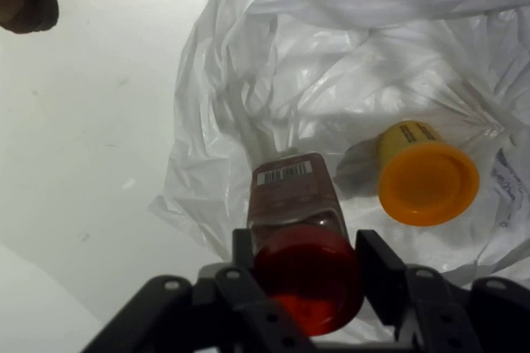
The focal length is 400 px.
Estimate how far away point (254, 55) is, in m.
0.226
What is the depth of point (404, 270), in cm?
12.9
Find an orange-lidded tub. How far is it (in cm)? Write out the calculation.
Position in the image: (427, 186)
Opposite edges: (427, 125), (429, 226)
Apparent size = sqrt((429 - 427)^2 + (226 - 125)^2) = 101 px
Physical size: about 6.0 cm
Depth = focal length * physical size / apparent size = 400 * 6.0 / 101 = 23.8 cm
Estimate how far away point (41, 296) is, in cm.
40.0
